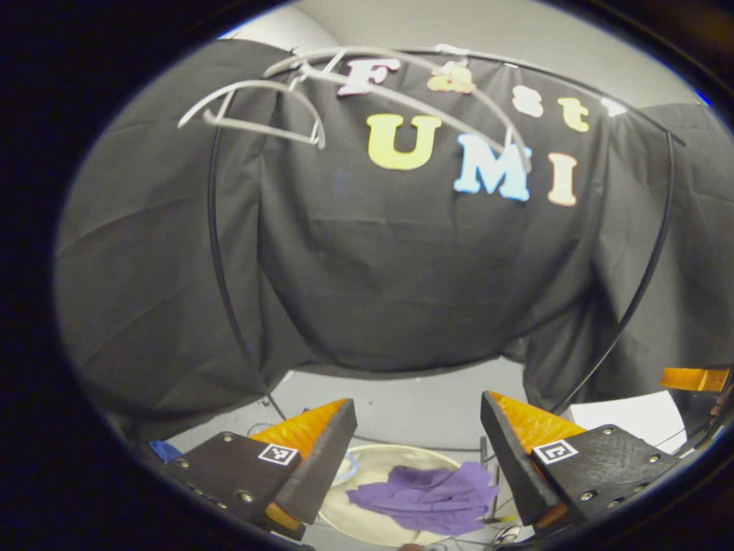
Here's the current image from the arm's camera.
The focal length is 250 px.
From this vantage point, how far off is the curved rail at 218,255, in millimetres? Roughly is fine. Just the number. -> 561
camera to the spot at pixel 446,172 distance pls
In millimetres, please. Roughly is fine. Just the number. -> 995
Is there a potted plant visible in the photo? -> No, there is no potted plant visible in the photo.
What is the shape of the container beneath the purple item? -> The container appears to be round.
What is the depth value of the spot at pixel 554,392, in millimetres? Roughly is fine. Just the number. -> 878
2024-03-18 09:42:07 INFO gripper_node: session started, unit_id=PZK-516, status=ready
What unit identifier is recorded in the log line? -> The recorded unit identifier is PZK-516.
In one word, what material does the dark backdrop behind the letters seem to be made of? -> Fabric
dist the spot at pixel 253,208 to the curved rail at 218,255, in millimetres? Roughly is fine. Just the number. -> 567
